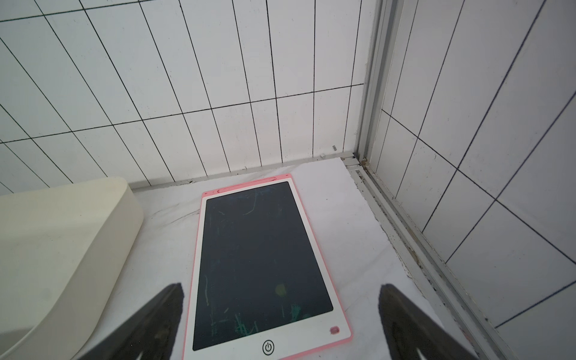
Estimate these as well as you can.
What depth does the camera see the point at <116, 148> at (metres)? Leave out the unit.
0.417
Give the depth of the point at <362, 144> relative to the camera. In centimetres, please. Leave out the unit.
46.6
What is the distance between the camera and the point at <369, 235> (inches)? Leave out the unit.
12.3
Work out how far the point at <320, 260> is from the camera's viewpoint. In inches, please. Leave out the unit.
11.3
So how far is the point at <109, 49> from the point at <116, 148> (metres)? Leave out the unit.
0.178
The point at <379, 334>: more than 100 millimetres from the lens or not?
yep
